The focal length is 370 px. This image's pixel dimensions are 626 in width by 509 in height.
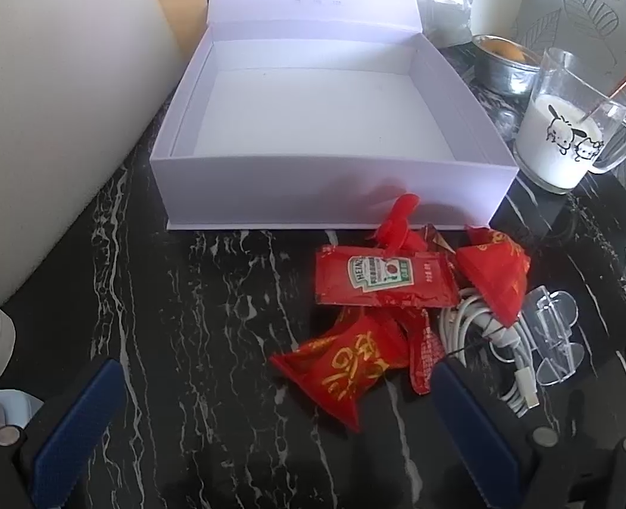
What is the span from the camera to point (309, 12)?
31.3 cm

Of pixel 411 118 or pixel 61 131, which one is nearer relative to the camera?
pixel 61 131

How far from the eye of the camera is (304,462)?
15.5cm

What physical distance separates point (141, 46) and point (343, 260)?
10.68 inches

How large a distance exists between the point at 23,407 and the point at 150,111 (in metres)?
0.27

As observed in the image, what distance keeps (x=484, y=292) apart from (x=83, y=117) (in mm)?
289

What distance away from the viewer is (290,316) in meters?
0.20

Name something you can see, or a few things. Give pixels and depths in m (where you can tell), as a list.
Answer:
- black marble table [231,460]: 0.152 m
- ketchup sachet [380,275]: 0.185 m
- clear acrylic stand [551,334]
- coiled white cable [488,334]

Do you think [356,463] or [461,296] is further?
[461,296]

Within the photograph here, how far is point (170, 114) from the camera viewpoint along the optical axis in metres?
0.21

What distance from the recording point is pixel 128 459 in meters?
0.14

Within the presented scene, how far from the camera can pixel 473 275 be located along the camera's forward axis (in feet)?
0.61

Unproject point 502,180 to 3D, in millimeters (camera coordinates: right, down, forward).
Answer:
(121, -46, 206)

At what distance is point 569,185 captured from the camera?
0.26 m

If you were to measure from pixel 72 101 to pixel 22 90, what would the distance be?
0.154 feet

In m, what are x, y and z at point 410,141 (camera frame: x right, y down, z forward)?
(0.084, -0.095, 0.294)

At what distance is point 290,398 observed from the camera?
173mm

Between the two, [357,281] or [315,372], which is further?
[357,281]
